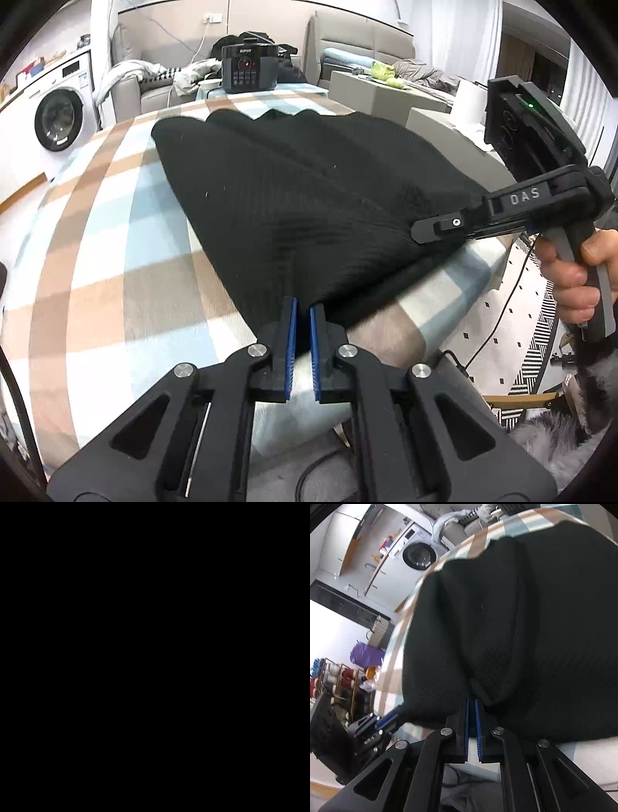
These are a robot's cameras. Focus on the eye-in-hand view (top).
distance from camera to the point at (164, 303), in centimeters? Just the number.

15.7

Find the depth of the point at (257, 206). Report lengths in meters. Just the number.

0.191

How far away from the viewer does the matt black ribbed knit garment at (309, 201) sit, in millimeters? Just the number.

202

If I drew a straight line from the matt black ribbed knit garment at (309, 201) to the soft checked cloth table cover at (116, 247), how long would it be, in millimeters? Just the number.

199

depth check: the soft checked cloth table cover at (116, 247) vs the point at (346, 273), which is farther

soft checked cloth table cover at (116, 247)

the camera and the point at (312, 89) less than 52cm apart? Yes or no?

no

